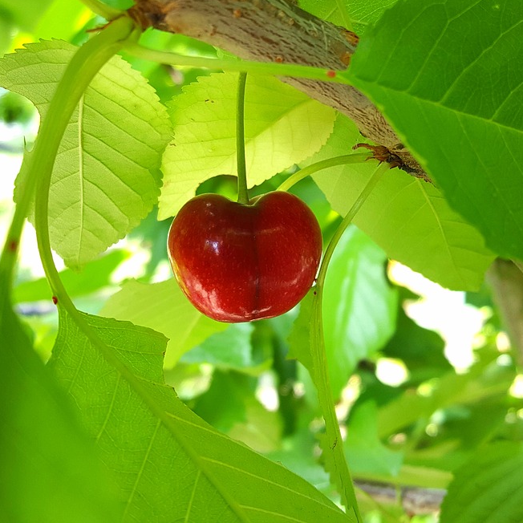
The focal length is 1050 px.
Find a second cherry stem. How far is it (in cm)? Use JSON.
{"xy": [241, 141], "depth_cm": 17.0}
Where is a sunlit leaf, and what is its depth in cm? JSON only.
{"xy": [168, 435], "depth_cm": 14.8}
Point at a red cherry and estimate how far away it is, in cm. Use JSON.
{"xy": [245, 254], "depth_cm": 16.7}
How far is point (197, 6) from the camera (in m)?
0.14
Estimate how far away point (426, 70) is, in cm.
12.8
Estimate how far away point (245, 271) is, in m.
0.17
